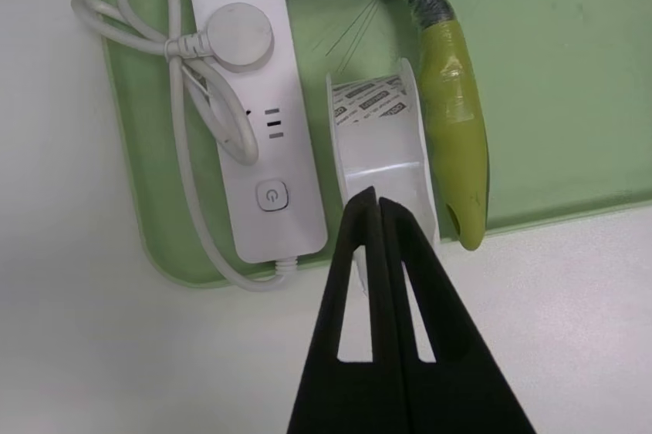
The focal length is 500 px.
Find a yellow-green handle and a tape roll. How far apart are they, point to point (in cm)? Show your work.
Yellow-green handle: at (447, 81), depth ~ 24.9 cm
Tape roll: at (375, 105), depth ~ 20.0 cm
Offset in the image plane ~ 4.7 cm
Depth offset = 24.9 - 20.0 = 4.9 cm
Distance = sqrt(offset in the image plane**2 + depth offset**2) = sqrt(4.7**2 + 4.9**2) = 6.8 cm
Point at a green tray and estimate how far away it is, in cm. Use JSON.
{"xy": [646, 48], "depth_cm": 27.7}
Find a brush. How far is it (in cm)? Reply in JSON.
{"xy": [461, 117], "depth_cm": 24.9}
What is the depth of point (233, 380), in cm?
29.7
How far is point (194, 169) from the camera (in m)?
0.29
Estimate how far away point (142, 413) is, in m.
0.30
